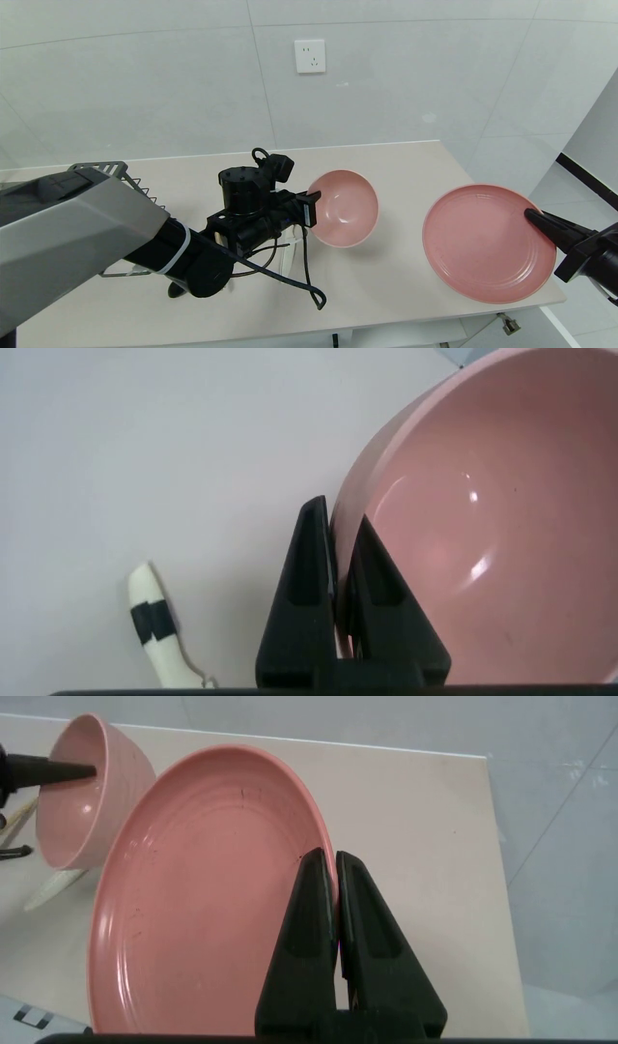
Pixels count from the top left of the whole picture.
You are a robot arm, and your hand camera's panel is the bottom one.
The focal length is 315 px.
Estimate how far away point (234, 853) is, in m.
0.17
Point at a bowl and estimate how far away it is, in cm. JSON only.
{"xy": [83, 783], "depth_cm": 34.5}
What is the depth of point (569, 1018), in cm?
102.3
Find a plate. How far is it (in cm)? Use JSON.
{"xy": [202, 908], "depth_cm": 17.9}
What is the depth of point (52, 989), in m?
0.33
